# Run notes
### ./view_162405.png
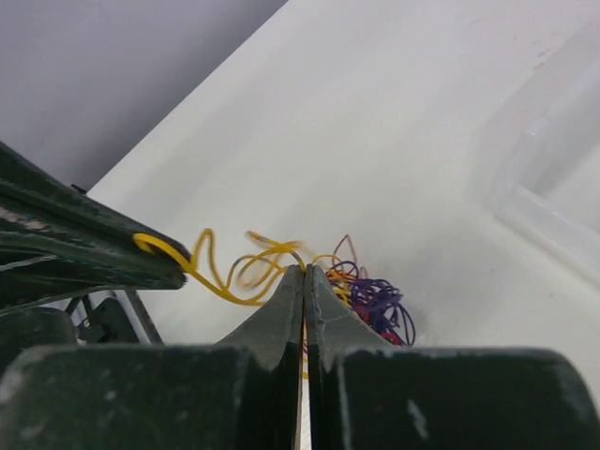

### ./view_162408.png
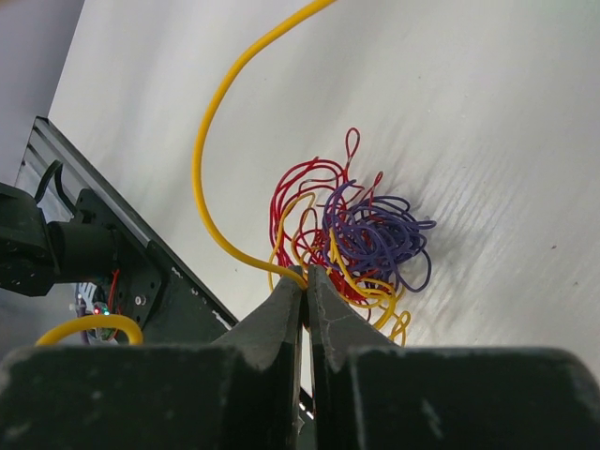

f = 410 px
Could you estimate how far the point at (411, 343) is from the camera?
9.8 in

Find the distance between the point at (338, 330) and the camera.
3.4 in

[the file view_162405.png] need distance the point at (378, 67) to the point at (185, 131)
9.9 in

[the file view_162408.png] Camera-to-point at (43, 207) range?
22.2 in

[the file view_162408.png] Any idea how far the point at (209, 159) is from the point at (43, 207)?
13.2 in

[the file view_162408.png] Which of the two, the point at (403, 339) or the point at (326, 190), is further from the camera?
The point at (326, 190)

